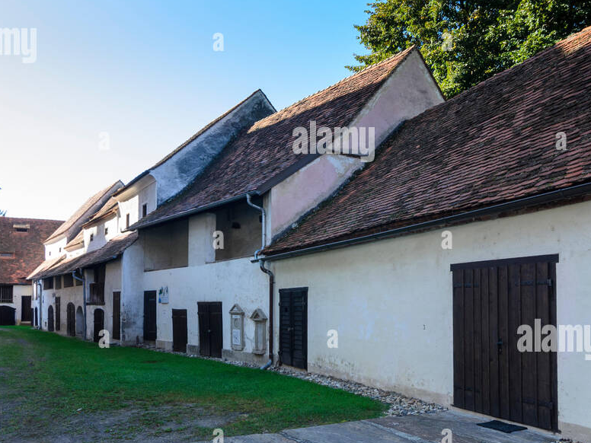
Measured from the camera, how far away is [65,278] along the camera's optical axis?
122 ft

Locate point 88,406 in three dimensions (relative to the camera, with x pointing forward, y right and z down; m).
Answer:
(10.04, -3.23, 2.88)

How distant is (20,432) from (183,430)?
1.99 m

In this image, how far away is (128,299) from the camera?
25065 millimetres

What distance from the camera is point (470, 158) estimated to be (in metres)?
11.3

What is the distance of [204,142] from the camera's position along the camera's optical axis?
25.2 m

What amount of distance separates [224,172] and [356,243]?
1071 cm

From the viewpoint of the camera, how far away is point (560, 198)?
7.74 m

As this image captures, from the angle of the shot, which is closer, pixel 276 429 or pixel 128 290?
pixel 276 429

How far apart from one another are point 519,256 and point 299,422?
12.7 feet

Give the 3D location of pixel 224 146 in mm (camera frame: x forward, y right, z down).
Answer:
(25544, -2958, -3169)

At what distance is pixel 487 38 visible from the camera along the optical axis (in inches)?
876

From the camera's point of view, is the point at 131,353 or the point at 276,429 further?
the point at 131,353

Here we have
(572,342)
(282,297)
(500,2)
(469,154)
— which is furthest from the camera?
(500,2)

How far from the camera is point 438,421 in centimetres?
895

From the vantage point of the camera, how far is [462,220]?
952cm

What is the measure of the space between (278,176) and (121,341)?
1298 centimetres

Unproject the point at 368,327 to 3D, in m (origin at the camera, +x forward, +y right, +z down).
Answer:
(12.24, 1.48, 2.10)

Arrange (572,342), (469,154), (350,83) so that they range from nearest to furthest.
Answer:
(572,342) < (469,154) < (350,83)

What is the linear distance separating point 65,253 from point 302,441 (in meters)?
39.3

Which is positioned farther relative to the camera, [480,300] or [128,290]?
[128,290]

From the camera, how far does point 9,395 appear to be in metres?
11.1

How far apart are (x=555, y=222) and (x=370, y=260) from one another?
15.5 ft
